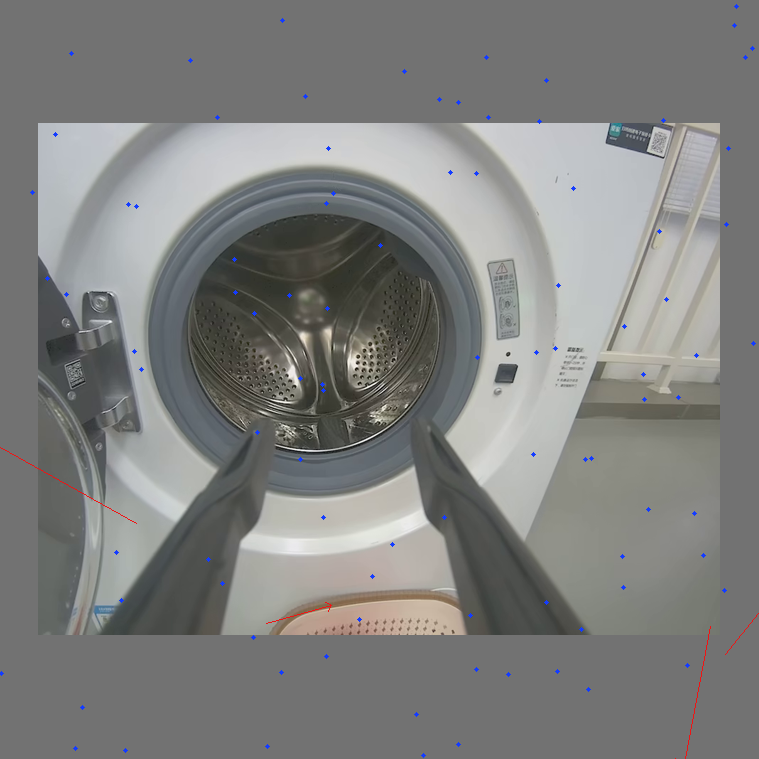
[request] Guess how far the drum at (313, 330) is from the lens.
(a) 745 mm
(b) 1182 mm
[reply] a
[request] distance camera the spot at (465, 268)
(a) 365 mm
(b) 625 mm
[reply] a
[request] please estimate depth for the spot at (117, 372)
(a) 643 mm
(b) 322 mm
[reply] b
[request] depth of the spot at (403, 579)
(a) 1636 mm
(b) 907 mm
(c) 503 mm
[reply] c
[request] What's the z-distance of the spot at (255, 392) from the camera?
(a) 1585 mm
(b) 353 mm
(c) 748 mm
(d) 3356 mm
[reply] c
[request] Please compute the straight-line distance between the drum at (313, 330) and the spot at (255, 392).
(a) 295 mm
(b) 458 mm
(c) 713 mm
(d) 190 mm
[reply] d
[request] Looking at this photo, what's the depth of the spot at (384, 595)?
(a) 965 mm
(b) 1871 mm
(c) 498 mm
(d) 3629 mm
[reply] c
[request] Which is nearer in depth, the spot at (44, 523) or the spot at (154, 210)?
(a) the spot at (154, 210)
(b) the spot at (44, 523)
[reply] b
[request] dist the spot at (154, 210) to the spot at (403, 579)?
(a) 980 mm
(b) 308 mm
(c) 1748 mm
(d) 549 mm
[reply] d
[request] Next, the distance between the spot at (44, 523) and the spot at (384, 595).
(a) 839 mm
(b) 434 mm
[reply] b
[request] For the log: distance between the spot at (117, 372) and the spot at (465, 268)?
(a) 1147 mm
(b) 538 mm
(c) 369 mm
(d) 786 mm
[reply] c
